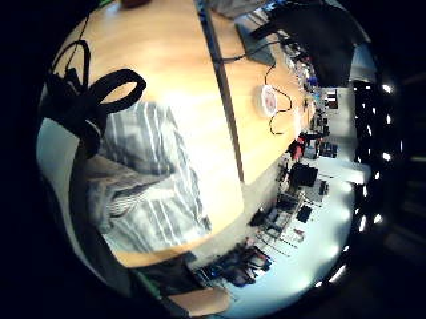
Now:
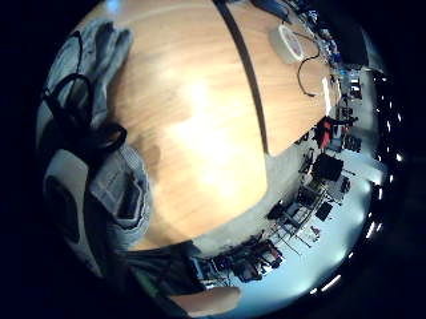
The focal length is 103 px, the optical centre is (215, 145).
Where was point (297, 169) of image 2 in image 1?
[274, 178]
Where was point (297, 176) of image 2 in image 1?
[274, 184]
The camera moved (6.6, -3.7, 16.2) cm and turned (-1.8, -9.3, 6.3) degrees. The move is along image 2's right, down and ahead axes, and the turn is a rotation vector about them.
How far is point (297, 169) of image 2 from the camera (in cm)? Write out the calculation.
Match in image 1: (274, 178)
Lens distortion: too large to triangulate
Depth by eye ≈ 183.9 cm
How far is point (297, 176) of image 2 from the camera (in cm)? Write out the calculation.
Match in image 1: (274, 184)
Lens distortion: too large to triangulate
Depth by eye ≈ 192.9 cm
